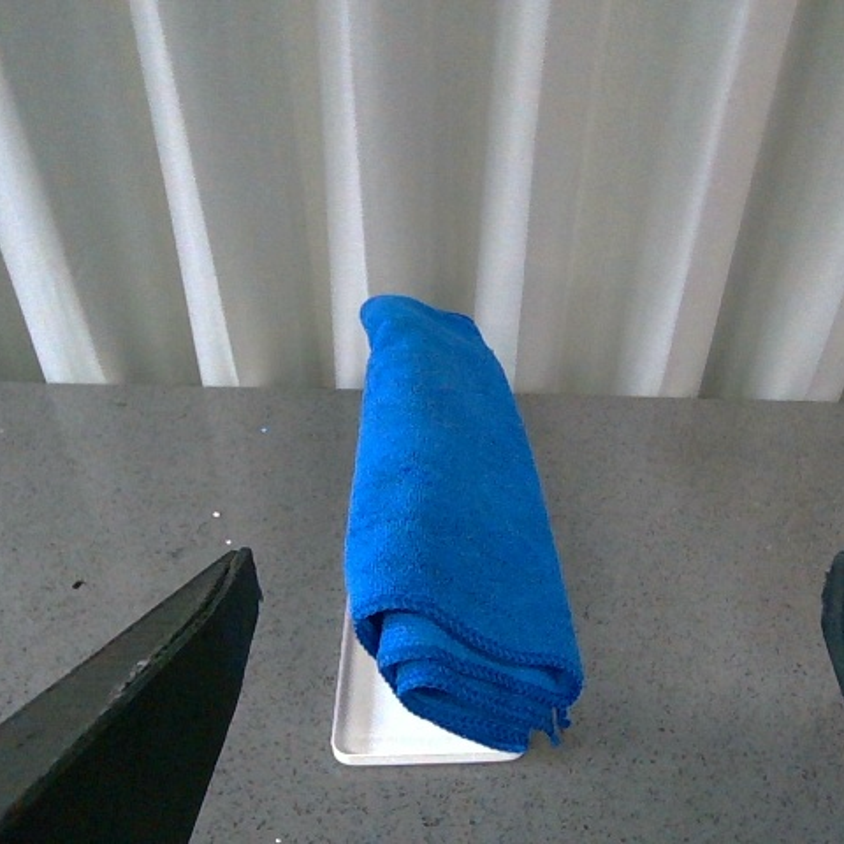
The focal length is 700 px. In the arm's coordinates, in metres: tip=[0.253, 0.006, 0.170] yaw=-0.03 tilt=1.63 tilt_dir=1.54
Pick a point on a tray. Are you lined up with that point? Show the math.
Tray: pixel (382, 728)
Going straight down, the gripper lands: below the picture
Offset right in the picture: about -0.050 m
Offset up in the picture: about 0.195 m
Picture right, in the arm's axes = (cos(yaw), sin(yaw)) = (cos(-0.03), sin(-0.03)) = (1.000, -0.030)
Picture up, in the arm's axes = (-sin(yaw), cos(yaw)) = (0.030, 1.000)
Move = offset right * picture right + offset up * picture up = -0.050 * (1.000, -0.030) + 0.195 * (0.030, 1.000) = (-0.044, 0.197) m
Goal = tip + move = (0.253, 0.006) + (-0.044, 0.197) = (0.209, 0.203) m
Length of the move = sqrt((-0.044)^2 + 0.197^2) = 0.202 m
Lined up (within 0.02 m)? 0.202 >= 0.02, so no
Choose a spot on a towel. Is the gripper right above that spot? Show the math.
Towel: pixel (459, 530)
Going straight down, the gripper lands: below the picture
Offset right in the picture: about -0.010 m
Offset up in the picture: about 0.187 m
Picture right, in the arm's axes = (cos(yaw), sin(yaw)) = (cos(-0.03), sin(-0.03)) = (1.000, -0.030)
Picture up, in the arm's axes = (-sin(yaw), cos(yaw)) = (0.030, 1.000)
Move = offset right * picture right + offset up * picture up = -0.010 * (1.000, -0.030) + 0.187 * (0.030, 1.000) = (-0.004, 0.187) m
Goal = tip + move = (0.253, 0.006) + (-0.004, 0.187) = (0.249, 0.193) m
Length of the move = sqrt((-0.004)^2 + 0.187^2) = 0.187 m
Lined up (within 0.02 m)? 0.187 >= 0.02, so no
